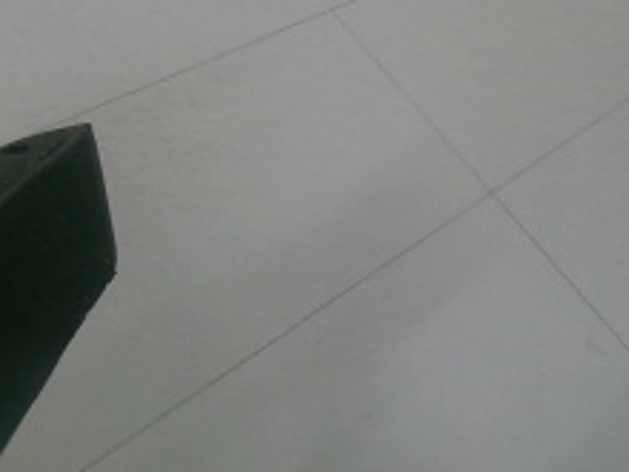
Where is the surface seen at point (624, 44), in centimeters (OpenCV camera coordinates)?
(12.9, -8.0, 24.2)

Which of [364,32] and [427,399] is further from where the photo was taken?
[364,32]

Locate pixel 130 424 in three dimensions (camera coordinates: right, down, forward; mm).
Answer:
(-45, 47, 163)

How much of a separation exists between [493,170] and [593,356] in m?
0.07

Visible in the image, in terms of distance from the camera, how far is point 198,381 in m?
0.17

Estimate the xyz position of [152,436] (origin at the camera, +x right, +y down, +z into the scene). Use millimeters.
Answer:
(-40, 50, 162)

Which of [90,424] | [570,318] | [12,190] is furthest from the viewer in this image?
[570,318]

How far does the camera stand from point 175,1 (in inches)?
8.80

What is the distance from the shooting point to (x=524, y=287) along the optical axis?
191mm

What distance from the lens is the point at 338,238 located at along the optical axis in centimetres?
19.1

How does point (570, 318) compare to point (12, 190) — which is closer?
point (12, 190)

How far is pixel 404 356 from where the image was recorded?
0.584 ft

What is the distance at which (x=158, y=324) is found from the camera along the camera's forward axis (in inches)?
6.87

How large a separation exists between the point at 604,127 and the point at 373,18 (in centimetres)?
9.7

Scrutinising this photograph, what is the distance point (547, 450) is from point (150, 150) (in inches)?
5.77

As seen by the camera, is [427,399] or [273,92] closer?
[427,399]

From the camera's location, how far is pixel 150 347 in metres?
0.17

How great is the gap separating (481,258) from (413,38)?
91mm

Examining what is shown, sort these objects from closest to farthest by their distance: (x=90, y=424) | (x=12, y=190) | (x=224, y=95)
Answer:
(x=12, y=190)
(x=90, y=424)
(x=224, y=95)

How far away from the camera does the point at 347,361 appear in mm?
175

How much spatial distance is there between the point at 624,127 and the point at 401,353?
0.13 metres

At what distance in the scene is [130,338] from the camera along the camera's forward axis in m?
0.17

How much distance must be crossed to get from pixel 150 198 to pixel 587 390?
142mm
